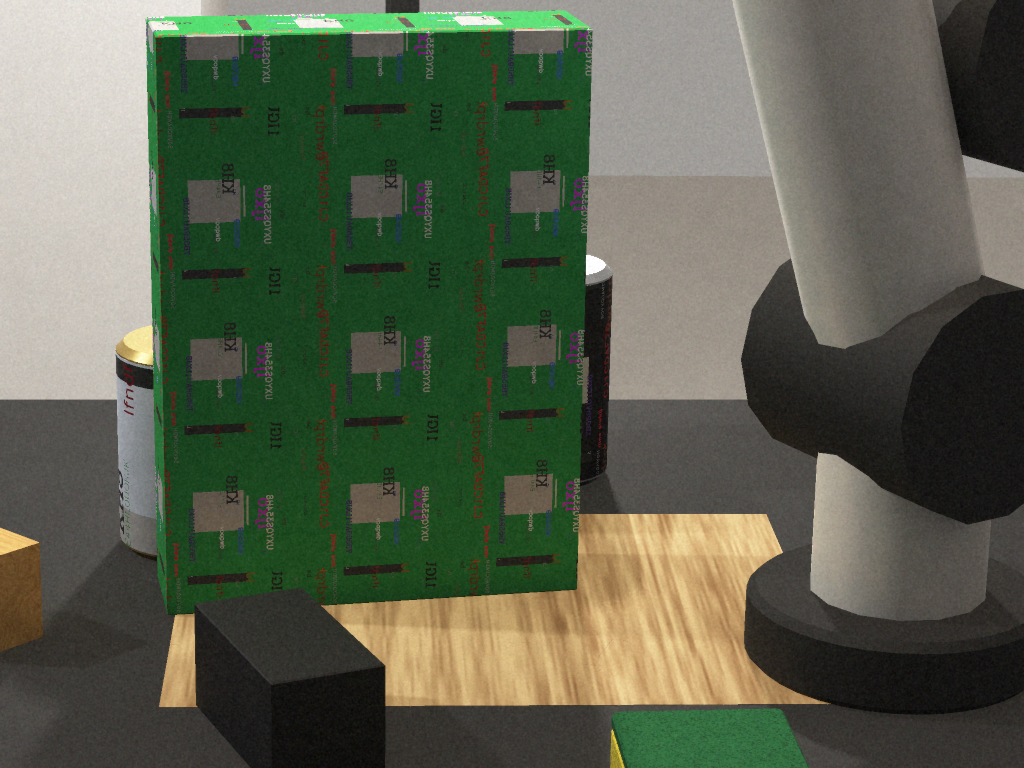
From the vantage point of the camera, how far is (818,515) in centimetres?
122.5

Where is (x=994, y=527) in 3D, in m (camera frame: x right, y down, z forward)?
(0.260, 0.077, 1.430)

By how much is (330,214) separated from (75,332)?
160.7 centimetres

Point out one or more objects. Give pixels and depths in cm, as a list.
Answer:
- box (368, 302): 126.2 cm

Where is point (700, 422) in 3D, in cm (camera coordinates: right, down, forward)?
(11.4, 2.3, 159.8)

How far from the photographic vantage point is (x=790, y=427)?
1.222m

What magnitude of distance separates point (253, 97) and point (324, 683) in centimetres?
28.7

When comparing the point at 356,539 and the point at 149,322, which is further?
the point at 149,322

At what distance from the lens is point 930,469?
1156 mm

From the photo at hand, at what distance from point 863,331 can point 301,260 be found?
0.269 meters

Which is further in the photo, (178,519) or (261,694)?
(178,519)

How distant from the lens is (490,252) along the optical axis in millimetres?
1268

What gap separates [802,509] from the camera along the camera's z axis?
57.17 inches

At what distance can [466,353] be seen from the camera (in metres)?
1.280

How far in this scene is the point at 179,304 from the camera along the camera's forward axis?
1243 millimetres

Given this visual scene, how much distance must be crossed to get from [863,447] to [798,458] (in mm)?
365

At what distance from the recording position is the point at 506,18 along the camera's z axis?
4.164ft

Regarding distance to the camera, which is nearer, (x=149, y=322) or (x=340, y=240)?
(x=340, y=240)
